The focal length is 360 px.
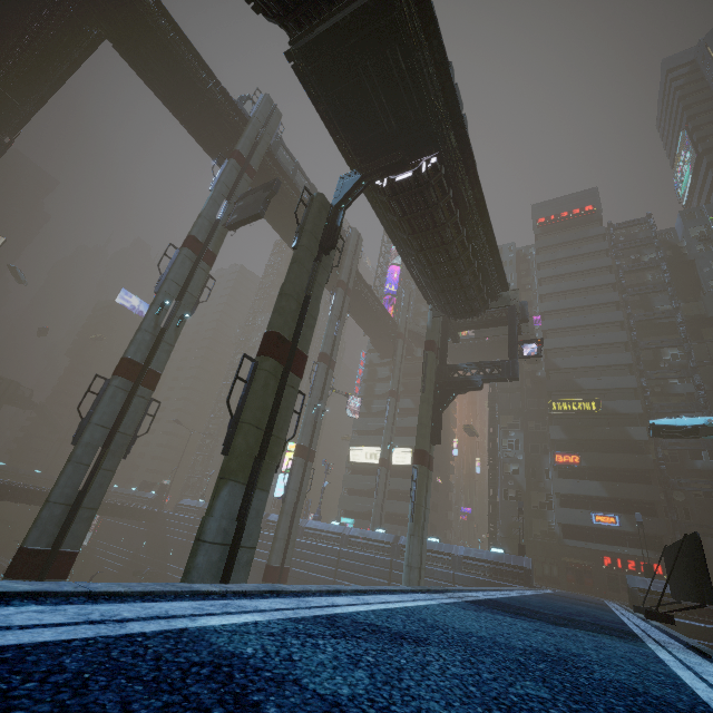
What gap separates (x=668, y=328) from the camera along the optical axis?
45031 mm

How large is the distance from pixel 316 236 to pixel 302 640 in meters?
16.0

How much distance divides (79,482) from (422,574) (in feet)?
64.9

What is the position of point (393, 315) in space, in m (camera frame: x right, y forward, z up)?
(6.44, 61.50, 7.01)

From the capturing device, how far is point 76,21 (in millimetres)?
24922

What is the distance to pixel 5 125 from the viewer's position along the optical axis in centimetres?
3331

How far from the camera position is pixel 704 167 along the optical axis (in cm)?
5422

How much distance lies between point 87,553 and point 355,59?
7288 cm

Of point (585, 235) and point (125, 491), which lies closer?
point (585, 235)

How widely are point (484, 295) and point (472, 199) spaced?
6.81 metres

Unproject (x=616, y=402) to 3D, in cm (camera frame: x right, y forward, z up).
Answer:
(2916, 3997, -518)

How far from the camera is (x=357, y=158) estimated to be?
57.8 ft

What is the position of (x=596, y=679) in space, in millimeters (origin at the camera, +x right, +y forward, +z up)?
(1893, 2811, -2543)

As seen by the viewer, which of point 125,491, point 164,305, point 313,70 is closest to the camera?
point 313,70

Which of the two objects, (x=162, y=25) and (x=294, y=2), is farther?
(x=162, y=25)

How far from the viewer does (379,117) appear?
616 inches

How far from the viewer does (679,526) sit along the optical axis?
33.4 metres

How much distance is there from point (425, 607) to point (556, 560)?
4333cm

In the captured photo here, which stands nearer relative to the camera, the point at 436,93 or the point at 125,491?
the point at 436,93

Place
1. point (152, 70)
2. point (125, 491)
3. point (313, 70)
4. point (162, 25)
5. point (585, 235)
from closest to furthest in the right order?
point (313, 70)
point (162, 25)
point (152, 70)
point (585, 235)
point (125, 491)

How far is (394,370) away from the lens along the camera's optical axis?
48438mm

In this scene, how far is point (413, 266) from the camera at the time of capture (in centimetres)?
2339

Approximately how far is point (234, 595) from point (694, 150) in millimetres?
83486
